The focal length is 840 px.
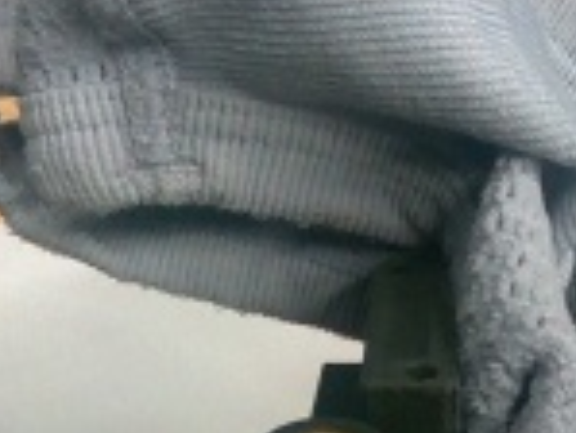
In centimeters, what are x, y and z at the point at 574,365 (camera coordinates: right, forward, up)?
(2.8, 7.8, -1.5)

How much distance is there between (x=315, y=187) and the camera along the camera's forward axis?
99 millimetres

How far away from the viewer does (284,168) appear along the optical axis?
0.323 ft

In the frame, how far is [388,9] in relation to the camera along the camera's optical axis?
0.085 meters

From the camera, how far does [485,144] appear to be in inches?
3.83

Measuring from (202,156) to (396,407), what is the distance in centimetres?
3.7

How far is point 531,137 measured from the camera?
89 mm

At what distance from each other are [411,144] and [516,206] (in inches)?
0.60

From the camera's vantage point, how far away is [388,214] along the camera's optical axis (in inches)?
3.97

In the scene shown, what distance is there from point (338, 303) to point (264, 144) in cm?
2.8

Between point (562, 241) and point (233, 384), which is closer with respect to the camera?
point (562, 241)

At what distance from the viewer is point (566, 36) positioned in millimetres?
114

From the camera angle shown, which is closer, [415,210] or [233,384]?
[415,210]

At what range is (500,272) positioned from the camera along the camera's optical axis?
8.6 cm

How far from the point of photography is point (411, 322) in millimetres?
88

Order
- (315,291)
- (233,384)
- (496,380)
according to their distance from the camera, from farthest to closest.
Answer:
(233,384)
(315,291)
(496,380)

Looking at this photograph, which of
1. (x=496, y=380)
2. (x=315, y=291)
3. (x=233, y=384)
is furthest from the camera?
(x=233, y=384)

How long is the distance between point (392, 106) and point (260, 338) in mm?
283

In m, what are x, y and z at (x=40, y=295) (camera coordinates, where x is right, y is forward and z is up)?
(-0.097, 0.354, -0.033)

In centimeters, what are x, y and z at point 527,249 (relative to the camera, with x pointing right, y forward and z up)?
(2.6, 8.7, -0.3)

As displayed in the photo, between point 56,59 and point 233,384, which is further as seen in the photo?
point 233,384

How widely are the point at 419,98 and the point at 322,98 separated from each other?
11mm
